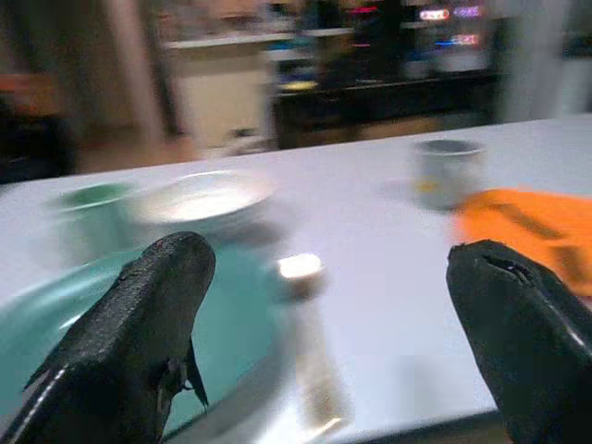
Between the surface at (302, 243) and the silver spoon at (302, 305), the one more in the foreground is the silver spoon at (302, 305).
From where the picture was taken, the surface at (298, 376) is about 11.0 inches away.
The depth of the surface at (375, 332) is 12.3 inches.
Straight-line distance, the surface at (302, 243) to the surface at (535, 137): 27.9 inches.
